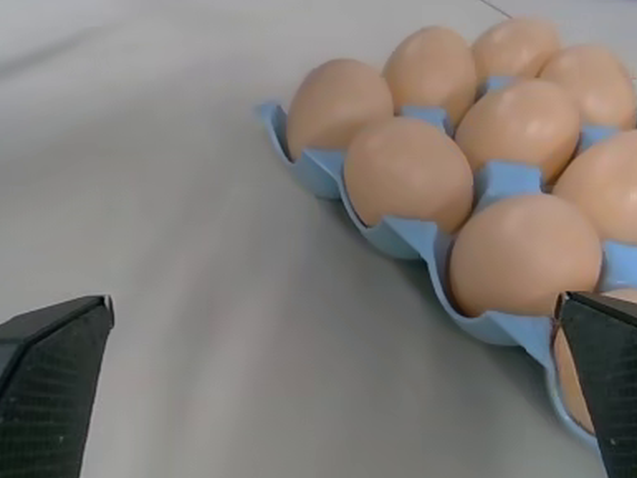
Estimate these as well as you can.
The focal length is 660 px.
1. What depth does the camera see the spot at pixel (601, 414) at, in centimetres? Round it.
9
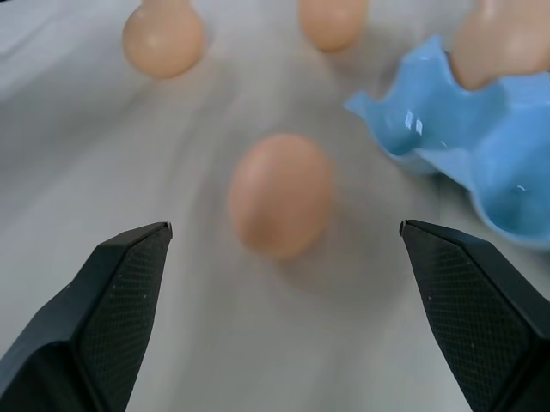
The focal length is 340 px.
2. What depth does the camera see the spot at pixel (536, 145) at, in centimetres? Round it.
12
